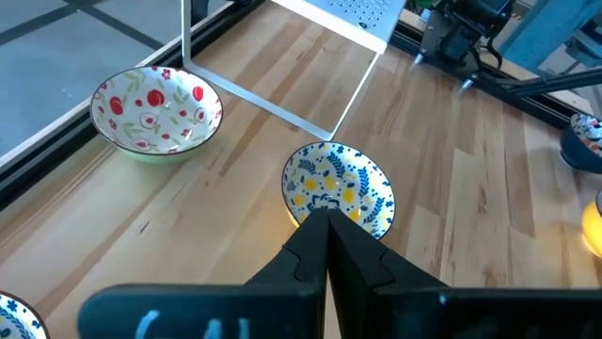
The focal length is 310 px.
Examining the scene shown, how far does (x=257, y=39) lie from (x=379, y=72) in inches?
8.65

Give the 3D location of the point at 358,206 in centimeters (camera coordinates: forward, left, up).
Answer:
(34.4, -6.3, -3.9)

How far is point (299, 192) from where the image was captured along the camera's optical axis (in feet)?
1.10

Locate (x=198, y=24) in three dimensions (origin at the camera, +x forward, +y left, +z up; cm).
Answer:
(45.2, 15.5, 22.0)

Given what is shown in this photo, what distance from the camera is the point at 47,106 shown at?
1273 mm

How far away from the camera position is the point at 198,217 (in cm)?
30.5

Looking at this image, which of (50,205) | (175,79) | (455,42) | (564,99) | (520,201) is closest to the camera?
(50,205)

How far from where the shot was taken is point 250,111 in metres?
0.41

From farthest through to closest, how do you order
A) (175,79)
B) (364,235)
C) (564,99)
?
1. (564,99)
2. (175,79)
3. (364,235)

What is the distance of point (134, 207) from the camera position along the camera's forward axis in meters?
0.29

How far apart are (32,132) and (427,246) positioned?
149.6cm

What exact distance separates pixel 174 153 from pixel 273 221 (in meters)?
0.12

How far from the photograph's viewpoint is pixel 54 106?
128.1cm

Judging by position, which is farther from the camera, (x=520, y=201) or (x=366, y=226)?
(x=520, y=201)

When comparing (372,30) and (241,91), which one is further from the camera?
(241,91)

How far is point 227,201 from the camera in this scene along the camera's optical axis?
0.32m

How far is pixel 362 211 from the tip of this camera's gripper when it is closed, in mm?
237

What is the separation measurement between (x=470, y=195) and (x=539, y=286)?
0.13 meters

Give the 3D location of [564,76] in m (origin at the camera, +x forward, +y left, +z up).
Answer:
(0.551, -0.478, 0.175)

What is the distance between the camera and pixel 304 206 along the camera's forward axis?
0.33 metres

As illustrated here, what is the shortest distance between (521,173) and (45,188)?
2.062 ft

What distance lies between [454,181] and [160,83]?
405 mm

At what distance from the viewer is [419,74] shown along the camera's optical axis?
1.887 feet

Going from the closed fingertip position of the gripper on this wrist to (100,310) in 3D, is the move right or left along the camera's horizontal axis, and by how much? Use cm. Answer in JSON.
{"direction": "left", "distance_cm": 3.3}

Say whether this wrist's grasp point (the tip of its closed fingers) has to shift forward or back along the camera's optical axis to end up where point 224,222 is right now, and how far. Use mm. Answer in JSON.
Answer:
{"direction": "forward", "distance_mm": 200}

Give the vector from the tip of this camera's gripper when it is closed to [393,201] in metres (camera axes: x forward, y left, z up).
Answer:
(0.202, -0.083, -0.011)

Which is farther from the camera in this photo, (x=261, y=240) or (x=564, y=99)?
(x=564, y=99)
